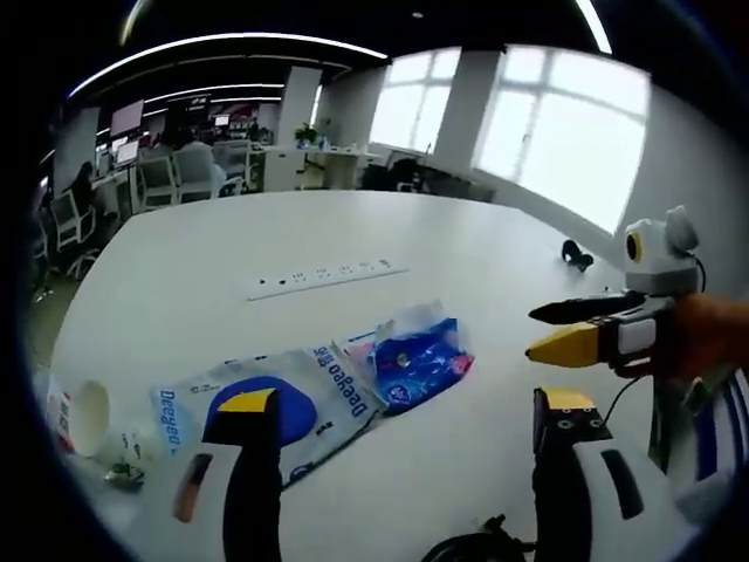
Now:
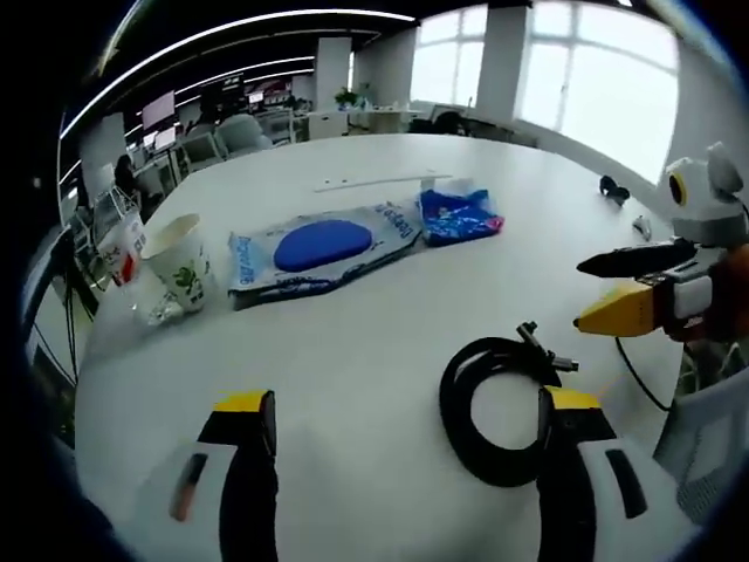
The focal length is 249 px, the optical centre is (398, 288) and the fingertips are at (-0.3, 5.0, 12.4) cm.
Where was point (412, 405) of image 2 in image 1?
out of view
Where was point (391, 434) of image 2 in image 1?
out of view
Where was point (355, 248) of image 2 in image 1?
[297, 432]
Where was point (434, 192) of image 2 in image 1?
[393, 340]
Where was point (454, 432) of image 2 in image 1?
out of view
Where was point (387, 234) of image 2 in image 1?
[335, 408]
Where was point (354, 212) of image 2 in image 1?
[292, 359]
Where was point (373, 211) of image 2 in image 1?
[316, 361]
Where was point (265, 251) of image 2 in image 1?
[193, 417]
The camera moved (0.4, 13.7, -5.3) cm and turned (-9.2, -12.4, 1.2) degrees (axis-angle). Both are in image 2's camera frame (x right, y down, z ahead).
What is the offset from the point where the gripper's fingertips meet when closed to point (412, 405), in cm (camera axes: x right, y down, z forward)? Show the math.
Same point in image 1: out of view, so can't triangulate
Estimated depth: about 15.3 cm
Right of the camera: about 0.9 cm
Down from the camera: about 7.8 cm
Offset = (right, down, depth) - fingertips = (0.9, 7.8, 15.3) - (-0.3, 5.0, 12.4) = (1.2, 2.8, 2.9) cm
Between the fingers? no
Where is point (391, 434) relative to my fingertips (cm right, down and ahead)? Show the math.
Same point in image 1: out of view, so can't triangulate
Estimated depth: about 13.8 cm
Right of the camera: about -0.5 cm
Down from the camera: about 9.3 cm
Offset = (right, down, depth) - fingertips = (-0.5, 9.3, 13.8) - (-0.3, 5.0, 12.4) = (-0.2, 4.3, 1.4) cm
Between the fingers? no
